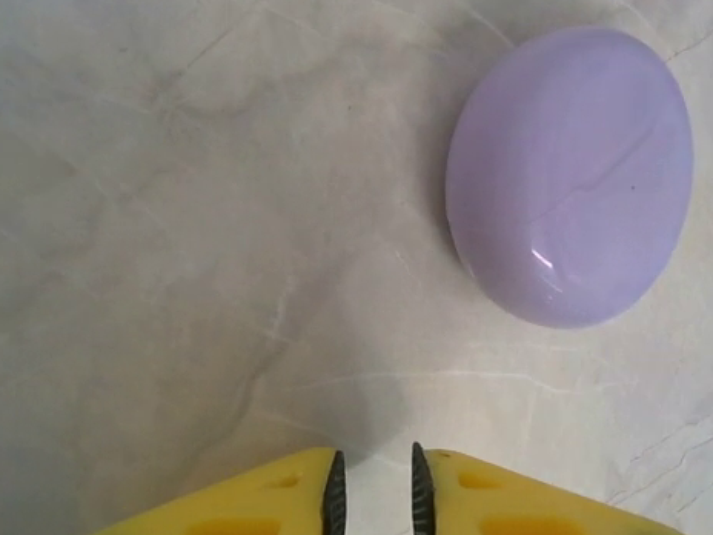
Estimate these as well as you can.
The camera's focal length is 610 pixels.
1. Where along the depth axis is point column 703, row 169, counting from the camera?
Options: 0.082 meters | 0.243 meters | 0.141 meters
0.141 meters
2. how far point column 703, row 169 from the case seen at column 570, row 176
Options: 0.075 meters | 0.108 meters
0.075 meters
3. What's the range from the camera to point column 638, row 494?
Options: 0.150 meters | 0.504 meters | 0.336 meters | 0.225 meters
0.150 meters
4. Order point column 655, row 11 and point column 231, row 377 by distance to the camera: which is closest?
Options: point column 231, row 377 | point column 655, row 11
point column 231, row 377
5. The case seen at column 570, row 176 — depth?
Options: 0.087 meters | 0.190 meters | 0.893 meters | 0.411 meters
0.087 meters
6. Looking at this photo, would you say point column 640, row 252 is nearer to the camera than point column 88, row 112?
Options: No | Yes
No
